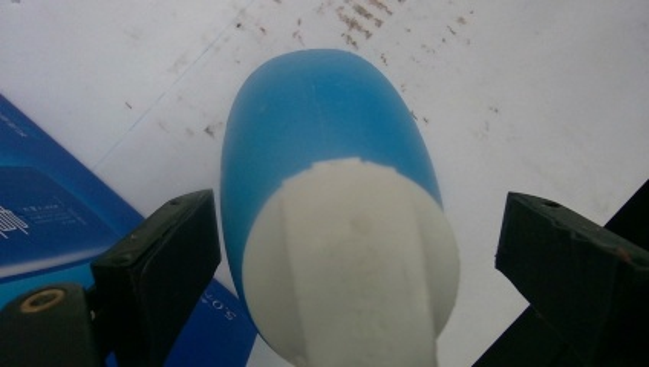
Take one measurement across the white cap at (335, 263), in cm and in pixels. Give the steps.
Real size ≈ 3.1 cm
Endpoints: (244, 263), (458, 263)
Size in the image = 458 - 244 = 214 px
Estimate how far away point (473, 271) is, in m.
0.243
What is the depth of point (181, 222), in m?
0.079
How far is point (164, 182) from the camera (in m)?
0.230
